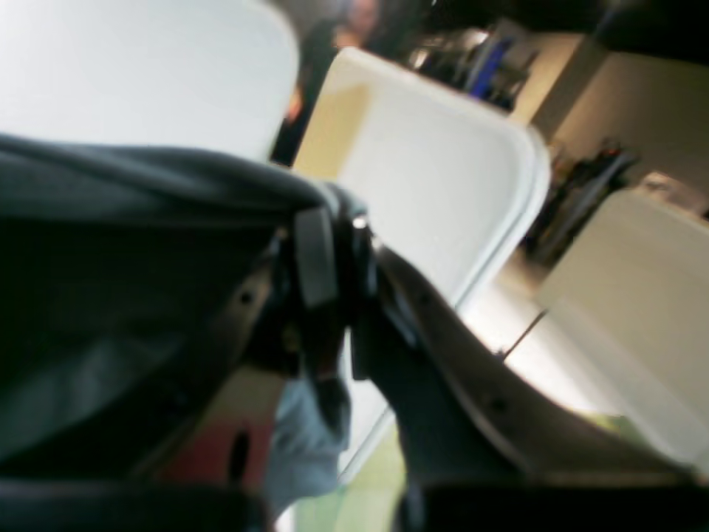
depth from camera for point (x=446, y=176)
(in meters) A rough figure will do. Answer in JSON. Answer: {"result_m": 0.41}
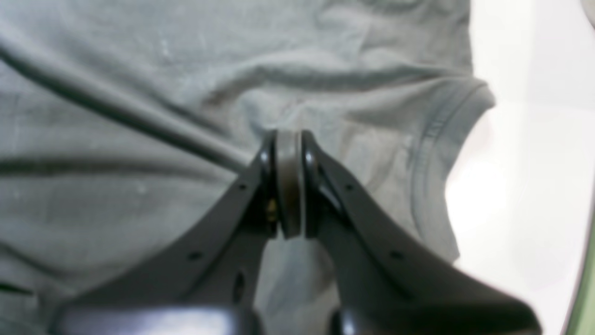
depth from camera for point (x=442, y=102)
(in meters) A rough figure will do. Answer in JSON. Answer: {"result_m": 0.19}
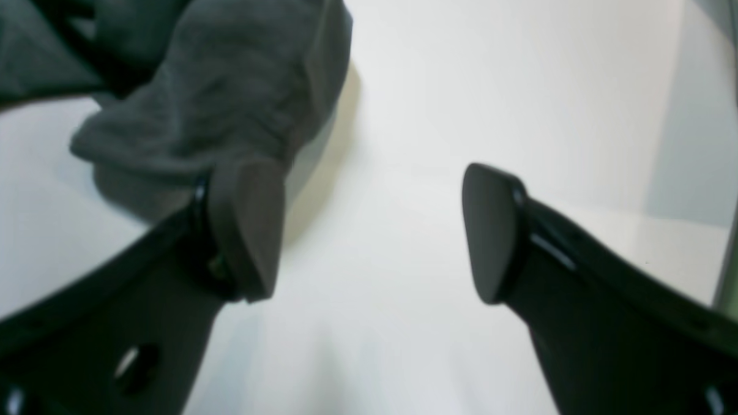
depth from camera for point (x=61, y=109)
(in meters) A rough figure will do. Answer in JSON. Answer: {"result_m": 0.18}
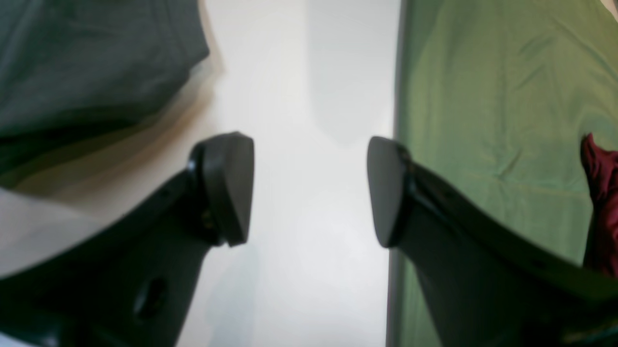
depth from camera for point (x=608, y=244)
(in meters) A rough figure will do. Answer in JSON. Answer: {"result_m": 0.34}
